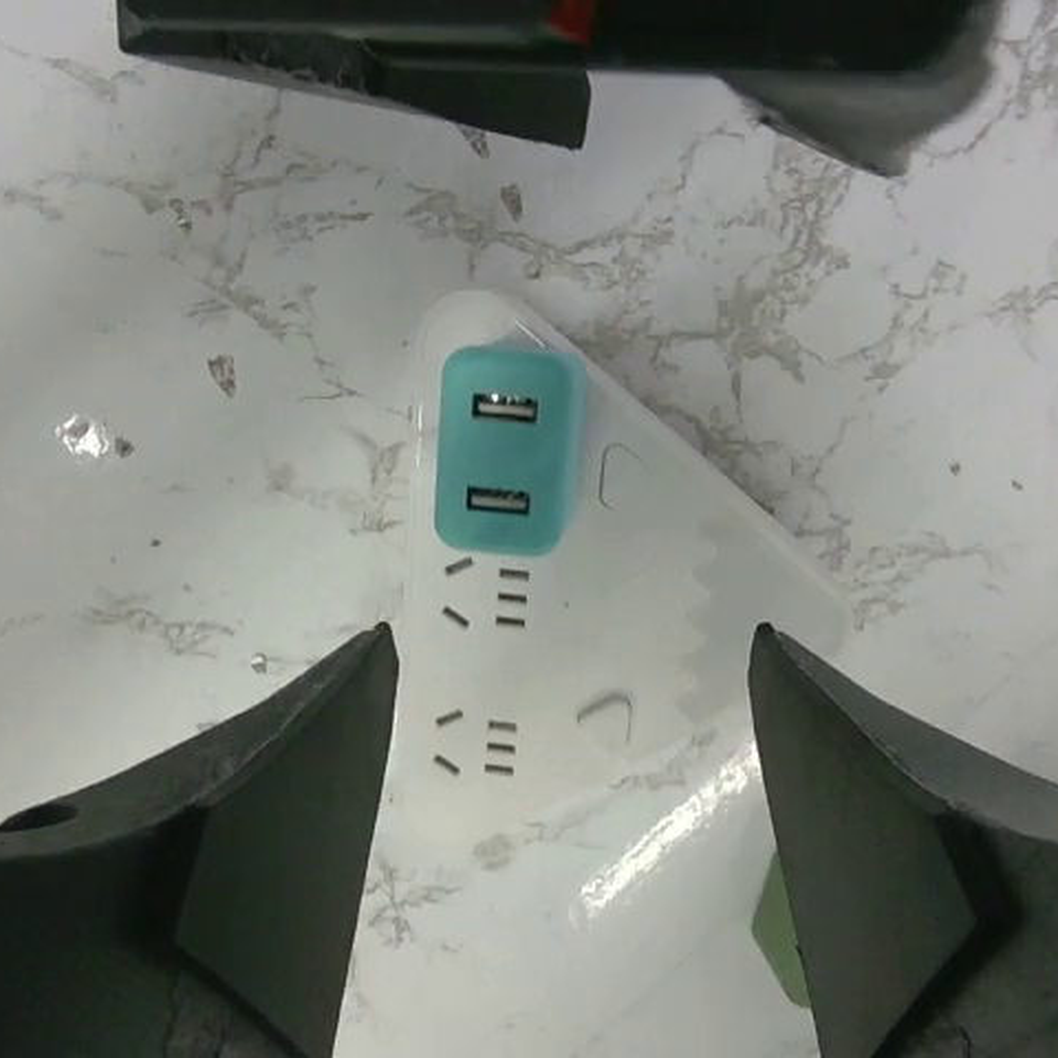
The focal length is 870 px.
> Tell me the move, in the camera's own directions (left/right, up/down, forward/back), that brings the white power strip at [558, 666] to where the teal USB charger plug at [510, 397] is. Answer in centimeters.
0.8cm left, 6.1cm up, 5.9cm back
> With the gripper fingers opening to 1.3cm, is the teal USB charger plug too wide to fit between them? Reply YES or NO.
YES
